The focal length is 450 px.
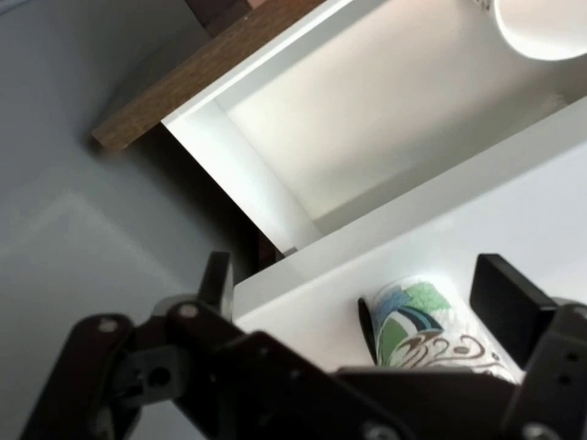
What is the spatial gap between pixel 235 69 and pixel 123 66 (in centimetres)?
16.0

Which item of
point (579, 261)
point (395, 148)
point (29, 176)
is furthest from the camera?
point (395, 148)

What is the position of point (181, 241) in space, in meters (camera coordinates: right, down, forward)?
(-0.085, 0.017, 0.338)

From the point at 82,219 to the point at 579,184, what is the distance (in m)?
0.296

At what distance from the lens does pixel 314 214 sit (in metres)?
0.457

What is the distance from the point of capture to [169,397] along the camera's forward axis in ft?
0.374

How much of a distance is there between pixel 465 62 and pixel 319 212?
7.26 inches

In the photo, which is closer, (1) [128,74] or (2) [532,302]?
(2) [532,302]

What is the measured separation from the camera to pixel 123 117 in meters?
0.271

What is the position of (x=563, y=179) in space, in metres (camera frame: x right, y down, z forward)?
(0.157, -0.023, 0.273)

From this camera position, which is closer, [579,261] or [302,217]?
[579,261]

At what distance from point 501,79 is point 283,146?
190 millimetres

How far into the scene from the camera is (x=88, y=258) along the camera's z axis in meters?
0.253

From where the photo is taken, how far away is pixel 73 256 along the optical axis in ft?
0.802

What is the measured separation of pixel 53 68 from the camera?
0.989 ft

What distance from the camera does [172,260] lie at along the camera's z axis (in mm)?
319

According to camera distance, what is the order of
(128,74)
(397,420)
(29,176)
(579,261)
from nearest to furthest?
1. (397,420)
2. (29,176)
3. (579,261)
4. (128,74)

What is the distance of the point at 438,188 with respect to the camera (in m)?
0.302

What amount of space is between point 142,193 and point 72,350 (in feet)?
0.787

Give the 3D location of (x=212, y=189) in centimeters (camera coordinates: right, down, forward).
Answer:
(-7.5, -2.8, 40.8)

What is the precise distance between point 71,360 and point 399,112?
35.7cm

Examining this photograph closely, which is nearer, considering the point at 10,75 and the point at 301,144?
the point at 10,75

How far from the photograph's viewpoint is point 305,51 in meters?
0.358
